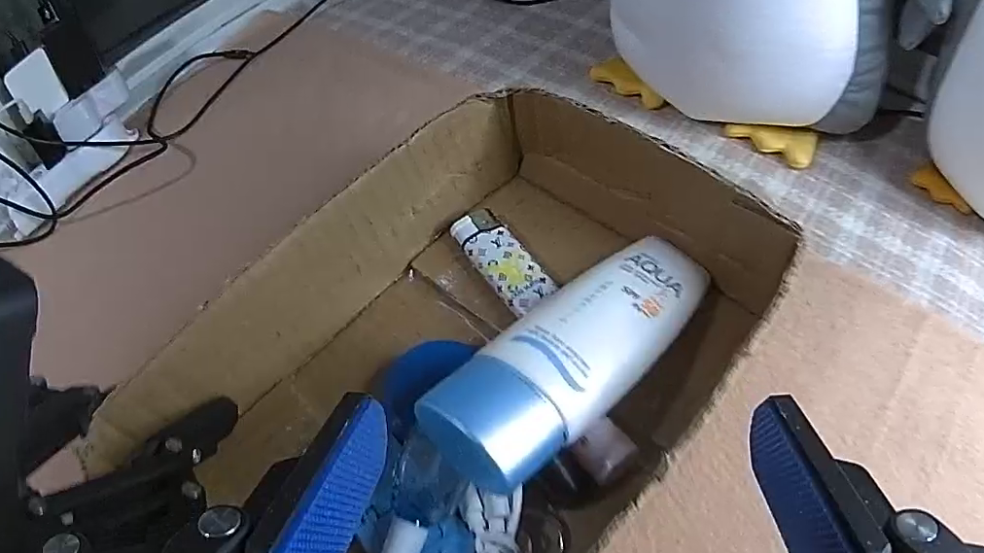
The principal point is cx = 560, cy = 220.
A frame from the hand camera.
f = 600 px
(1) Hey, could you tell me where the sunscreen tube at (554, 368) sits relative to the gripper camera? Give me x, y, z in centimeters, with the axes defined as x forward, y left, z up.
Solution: (19.6, 0.4, -4.1)
